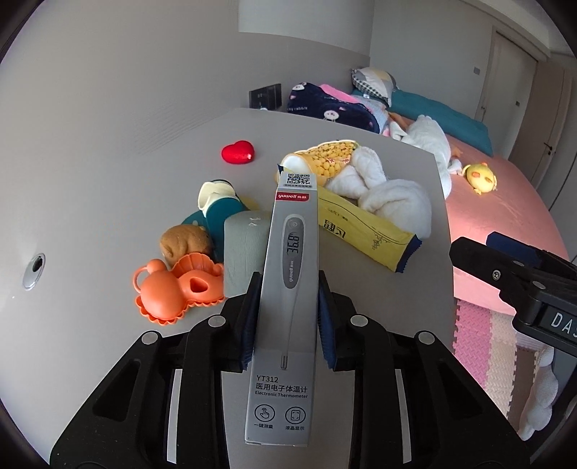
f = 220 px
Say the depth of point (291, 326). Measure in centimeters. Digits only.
9
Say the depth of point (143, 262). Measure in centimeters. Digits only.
18
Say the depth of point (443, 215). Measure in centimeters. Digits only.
25
